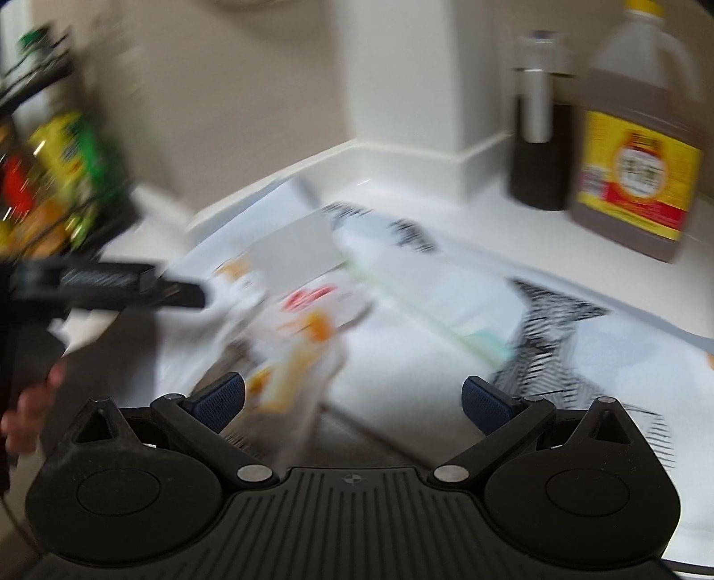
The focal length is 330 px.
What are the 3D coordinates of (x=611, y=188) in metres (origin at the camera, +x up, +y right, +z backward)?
(0.104, 0.243, -0.234)

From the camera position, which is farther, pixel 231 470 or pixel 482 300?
pixel 482 300

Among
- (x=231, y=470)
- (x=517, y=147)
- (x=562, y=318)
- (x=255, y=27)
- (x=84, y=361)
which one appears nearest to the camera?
(x=231, y=470)

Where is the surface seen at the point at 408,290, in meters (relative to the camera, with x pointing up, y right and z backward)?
(0.005, 0.038, -0.233)

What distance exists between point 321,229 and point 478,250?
12.5 centimetres

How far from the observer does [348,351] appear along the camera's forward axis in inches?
7.93

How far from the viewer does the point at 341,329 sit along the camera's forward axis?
0.712 feet

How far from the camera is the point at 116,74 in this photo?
0.25 meters

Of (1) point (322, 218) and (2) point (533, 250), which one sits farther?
(2) point (533, 250)

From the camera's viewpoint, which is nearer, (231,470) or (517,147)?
(231,470)

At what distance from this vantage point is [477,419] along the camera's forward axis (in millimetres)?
111

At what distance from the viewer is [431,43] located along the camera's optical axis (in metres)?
0.25

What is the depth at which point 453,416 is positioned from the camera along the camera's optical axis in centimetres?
15.6

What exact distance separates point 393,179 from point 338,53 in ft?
0.56

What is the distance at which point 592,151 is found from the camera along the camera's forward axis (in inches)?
9.14

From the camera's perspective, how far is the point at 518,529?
3.8 centimetres

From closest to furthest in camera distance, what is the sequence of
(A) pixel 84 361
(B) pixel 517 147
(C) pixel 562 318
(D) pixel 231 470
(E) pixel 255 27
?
(D) pixel 231 470
(C) pixel 562 318
(A) pixel 84 361
(E) pixel 255 27
(B) pixel 517 147

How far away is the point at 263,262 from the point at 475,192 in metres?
0.26

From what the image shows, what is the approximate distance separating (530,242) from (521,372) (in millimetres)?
167

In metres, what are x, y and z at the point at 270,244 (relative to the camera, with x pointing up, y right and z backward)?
(0.034, -0.053, -0.204)

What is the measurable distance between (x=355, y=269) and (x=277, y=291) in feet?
0.23

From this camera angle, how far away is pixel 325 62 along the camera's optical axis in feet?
1.02

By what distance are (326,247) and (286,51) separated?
23.4 centimetres
